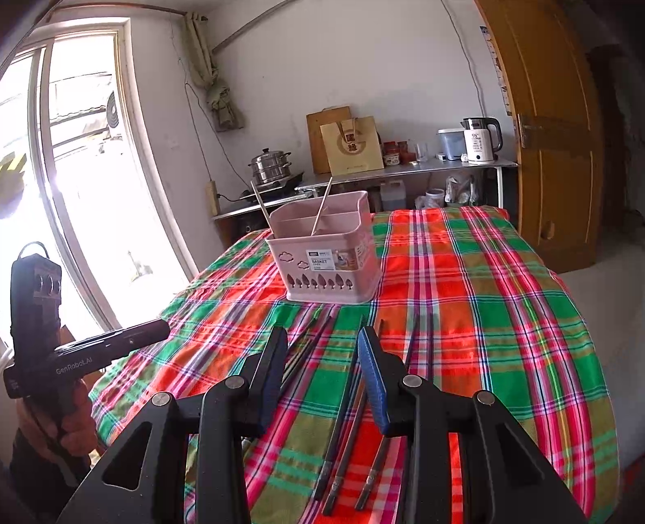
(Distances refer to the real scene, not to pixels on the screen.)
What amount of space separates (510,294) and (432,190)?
54.81 inches

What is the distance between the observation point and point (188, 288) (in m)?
0.55

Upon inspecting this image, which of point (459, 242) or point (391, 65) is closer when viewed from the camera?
point (459, 242)

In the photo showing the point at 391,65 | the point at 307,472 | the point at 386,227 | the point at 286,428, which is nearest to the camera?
the point at 307,472

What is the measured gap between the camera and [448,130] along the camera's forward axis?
3.707 feet

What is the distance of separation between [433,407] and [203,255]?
5.422 ft

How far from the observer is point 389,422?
0.06m

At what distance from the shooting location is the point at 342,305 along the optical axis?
0.36m

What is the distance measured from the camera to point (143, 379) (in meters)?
0.30

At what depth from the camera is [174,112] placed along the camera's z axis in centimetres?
118.6

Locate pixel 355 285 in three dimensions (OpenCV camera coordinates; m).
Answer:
(0.046, 0.032, 0.346)

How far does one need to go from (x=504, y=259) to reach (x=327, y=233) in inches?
11.90

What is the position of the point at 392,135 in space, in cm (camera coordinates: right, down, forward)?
(45.8, -82.7, 144.4)

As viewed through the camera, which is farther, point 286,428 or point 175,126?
point 175,126

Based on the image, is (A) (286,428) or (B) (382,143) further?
(B) (382,143)

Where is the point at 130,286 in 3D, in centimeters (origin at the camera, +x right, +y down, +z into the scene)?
(-278.6, 32.6, 284.0)

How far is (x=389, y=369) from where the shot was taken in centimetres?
8.4

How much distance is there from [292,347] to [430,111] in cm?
162.5

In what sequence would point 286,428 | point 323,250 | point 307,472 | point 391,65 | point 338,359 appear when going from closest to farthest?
point 307,472 → point 286,428 → point 338,359 → point 323,250 → point 391,65

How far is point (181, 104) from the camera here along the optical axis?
1.22 m

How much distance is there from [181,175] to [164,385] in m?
1.42

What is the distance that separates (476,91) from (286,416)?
185.5 centimetres

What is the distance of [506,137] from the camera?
117.4cm
